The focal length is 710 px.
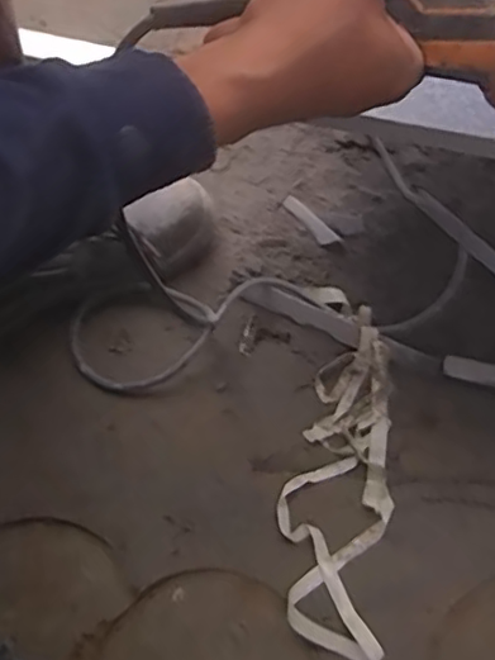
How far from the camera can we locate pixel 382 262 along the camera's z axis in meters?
0.676

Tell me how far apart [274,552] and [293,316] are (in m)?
0.210

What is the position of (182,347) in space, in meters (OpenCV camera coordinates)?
(-0.058, 0.016, 0.636)

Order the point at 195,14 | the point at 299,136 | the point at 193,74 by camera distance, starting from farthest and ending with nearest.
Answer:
the point at 299,136
the point at 195,14
the point at 193,74

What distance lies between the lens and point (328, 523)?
54.7 cm

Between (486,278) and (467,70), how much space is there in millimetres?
317

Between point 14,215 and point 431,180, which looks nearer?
point 14,215

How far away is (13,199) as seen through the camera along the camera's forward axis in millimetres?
275

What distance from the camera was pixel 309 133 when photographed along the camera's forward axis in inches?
30.28

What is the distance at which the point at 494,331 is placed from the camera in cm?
62.5

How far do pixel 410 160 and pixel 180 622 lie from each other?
1.638 ft

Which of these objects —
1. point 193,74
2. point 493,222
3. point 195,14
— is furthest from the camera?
point 493,222

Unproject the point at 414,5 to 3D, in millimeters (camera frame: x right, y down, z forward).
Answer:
(85, -165, 358)

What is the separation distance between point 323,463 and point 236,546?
97 millimetres

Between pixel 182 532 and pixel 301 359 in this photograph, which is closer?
pixel 182 532

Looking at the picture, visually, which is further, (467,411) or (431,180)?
(431,180)

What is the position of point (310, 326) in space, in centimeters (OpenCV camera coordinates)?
(5.7, -0.3, 63.9)

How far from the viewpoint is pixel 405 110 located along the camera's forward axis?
49.3cm

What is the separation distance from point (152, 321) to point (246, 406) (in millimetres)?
120

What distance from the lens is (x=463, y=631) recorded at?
1.672ft

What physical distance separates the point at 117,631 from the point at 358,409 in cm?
25.7

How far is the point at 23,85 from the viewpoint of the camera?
28.9cm

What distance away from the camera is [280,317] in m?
0.645
